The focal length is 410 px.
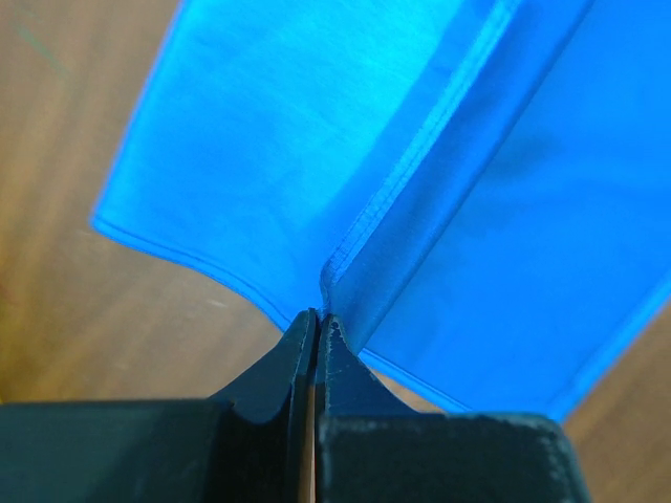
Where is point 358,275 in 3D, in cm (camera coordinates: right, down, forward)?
(0.6, 0.8, 16.6)

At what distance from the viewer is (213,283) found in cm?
22.1

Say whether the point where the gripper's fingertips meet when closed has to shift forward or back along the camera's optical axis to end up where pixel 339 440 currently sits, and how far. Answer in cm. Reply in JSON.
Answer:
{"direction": "back", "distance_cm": 11.7}

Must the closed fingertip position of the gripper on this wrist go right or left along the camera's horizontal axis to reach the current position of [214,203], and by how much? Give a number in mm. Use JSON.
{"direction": "left", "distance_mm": 54}

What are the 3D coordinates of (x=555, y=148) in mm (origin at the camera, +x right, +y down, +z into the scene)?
(103, -52, 197)

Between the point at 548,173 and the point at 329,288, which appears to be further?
the point at 548,173

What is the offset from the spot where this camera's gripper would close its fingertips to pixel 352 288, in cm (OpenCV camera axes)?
(1.2, -1.1, 1.7)

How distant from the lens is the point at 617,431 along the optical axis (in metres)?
0.234

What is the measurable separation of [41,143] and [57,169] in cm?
1.5

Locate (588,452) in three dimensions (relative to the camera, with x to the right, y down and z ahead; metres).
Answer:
(0.145, 0.116, 0.238)

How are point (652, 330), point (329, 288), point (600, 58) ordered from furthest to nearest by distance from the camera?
1. point (652, 330)
2. point (600, 58)
3. point (329, 288)

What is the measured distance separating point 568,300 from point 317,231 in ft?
0.453

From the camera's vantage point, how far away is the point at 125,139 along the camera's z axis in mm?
204

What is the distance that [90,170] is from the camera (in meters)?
0.209

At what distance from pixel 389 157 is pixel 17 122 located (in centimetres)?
18.9

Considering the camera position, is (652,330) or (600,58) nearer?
(600,58)

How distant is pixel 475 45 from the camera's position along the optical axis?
0.176m

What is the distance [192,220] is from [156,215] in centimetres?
1.8

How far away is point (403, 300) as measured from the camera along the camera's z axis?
214mm

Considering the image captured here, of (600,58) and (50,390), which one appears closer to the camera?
(600,58)

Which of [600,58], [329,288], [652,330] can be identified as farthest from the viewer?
[652,330]

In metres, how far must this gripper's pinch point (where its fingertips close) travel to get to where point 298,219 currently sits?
0.064

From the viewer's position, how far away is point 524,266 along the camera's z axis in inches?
8.28

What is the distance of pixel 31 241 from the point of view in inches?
8.62

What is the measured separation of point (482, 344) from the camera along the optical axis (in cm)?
22.0

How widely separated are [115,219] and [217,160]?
0.196 ft

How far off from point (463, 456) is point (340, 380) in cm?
5.5
